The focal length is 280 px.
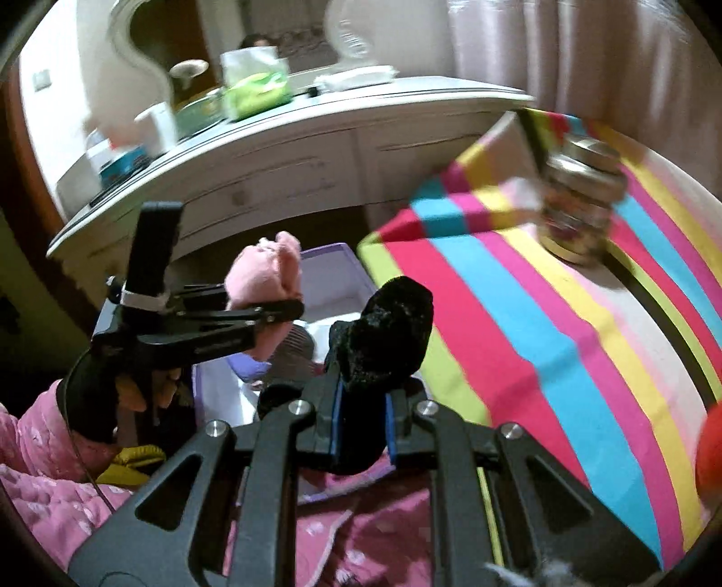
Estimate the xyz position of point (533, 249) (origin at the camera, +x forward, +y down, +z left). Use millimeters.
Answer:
(348, -53, -244)

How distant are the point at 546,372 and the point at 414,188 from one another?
39.2 cm

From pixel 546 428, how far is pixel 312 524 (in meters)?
0.23

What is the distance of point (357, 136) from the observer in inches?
16.65

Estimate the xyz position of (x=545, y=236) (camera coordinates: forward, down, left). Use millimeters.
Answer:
(350, -75, -271)

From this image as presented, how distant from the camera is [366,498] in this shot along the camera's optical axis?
0.21 metres

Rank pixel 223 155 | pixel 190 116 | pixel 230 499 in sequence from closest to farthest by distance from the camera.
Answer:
pixel 230 499 < pixel 223 155 < pixel 190 116

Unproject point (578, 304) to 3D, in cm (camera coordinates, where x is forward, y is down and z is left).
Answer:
(27.2, 2.2, -26.5)

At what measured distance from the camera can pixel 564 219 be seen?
30.9 cm

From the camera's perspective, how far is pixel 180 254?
0.48 m

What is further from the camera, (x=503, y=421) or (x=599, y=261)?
(x=599, y=261)

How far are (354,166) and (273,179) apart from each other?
14.6 cm

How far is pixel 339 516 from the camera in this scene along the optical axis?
19.6cm

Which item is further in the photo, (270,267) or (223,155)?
(223,155)

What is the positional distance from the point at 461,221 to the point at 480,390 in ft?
0.84

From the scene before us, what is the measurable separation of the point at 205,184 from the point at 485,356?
49.7 cm

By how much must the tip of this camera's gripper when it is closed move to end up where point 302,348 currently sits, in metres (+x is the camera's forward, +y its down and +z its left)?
(0.168, 0.032, 0.069)

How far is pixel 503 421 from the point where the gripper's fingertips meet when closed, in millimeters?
160

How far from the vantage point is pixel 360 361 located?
0.306 ft

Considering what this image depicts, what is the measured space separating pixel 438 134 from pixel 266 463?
0.52m

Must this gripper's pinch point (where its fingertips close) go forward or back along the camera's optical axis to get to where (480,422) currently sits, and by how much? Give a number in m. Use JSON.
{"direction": "forward", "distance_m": 0.072}

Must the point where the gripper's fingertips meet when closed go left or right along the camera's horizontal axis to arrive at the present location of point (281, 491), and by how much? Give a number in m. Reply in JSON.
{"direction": "left", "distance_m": 0.019}

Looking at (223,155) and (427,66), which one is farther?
(427,66)

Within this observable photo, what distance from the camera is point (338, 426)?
7.4 cm

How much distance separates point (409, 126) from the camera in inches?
16.54

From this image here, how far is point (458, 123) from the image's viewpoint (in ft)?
1.39

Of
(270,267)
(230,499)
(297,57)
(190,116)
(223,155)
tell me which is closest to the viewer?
(230,499)
